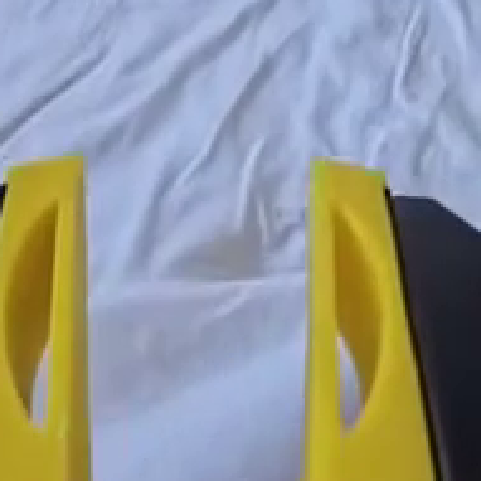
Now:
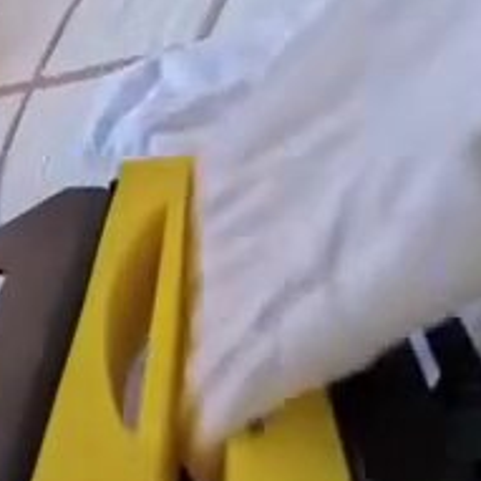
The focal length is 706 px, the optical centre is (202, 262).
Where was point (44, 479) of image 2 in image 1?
moved
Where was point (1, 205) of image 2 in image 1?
out of view
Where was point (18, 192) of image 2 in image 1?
out of view
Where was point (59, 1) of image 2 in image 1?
out of view
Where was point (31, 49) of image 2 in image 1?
out of view
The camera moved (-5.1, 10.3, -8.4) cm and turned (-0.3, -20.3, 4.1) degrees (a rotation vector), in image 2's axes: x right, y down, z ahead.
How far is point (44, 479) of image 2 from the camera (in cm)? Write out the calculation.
Match in image 1: it moved, so can't triangulate
Depth by eye ≈ 7.3 cm
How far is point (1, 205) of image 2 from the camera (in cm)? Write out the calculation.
Match in image 1: out of view, so can't triangulate
Depth by eye ≈ 57.4 cm
